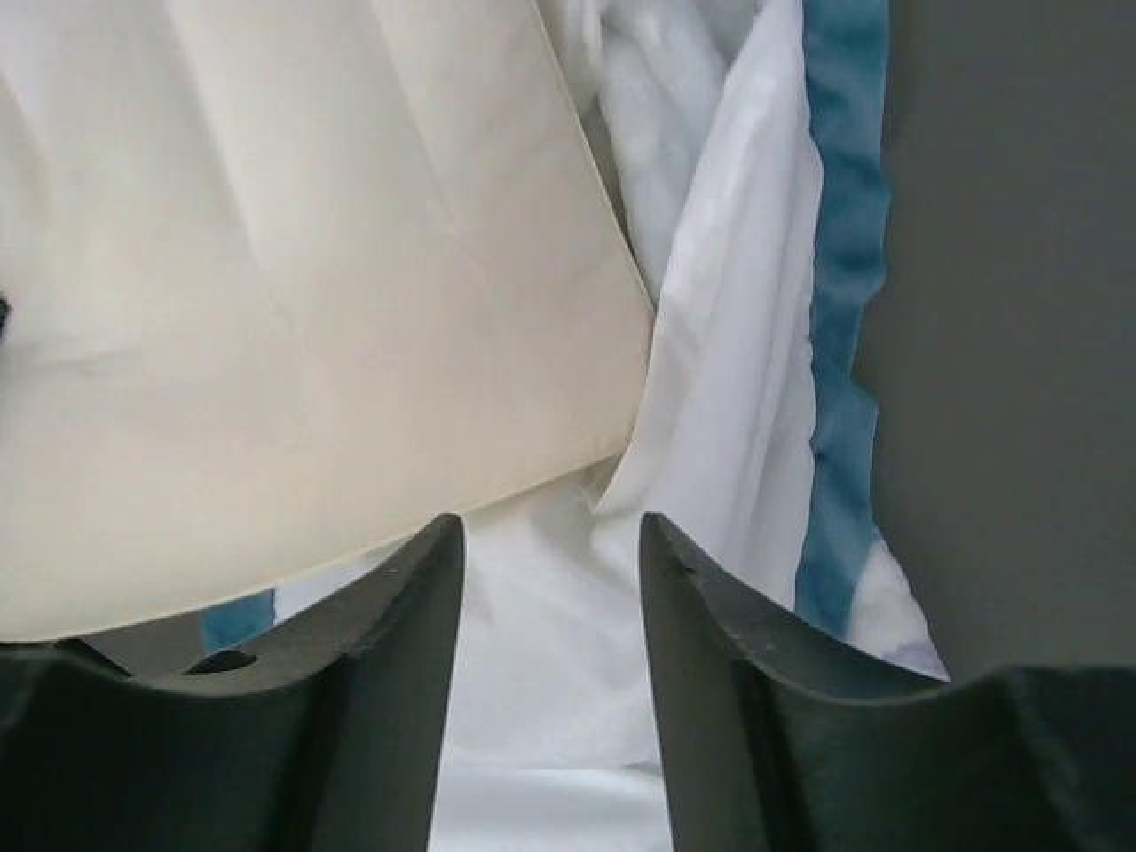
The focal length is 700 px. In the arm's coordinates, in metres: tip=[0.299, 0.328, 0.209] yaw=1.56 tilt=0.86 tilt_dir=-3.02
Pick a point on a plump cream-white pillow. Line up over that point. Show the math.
Plump cream-white pillow: at (322, 284)
Where the gripper would land: (604, 476)
Offset right in the picture ≈ -0.101 m
Offset up in the picture ≈ 0.071 m
Picture right, in the arm's axes = (cos(yaw), sin(yaw)) = (cos(1.56), sin(1.56)) = (0.011, 1.000)
Picture up, in the arm's axes = (-sin(yaw), cos(yaw)) = (-1.000, 0.011)
Move = offset right × picture right + offset up × picture up = -0.101 × (0.011, 1.000) + 0.071 × (-1.000, 0.011) = (-0.072, -0.100) m
New position = tip + move = (0.299, 0.328) + (-0.072, -0.100) = (0.227, 0.228) m
Length of the move = √((-0.072)² + (-0.100)²) = 0.123 m
Lined up before moving (within 0.02 m)? 0.123 ≥ 0.02, so no
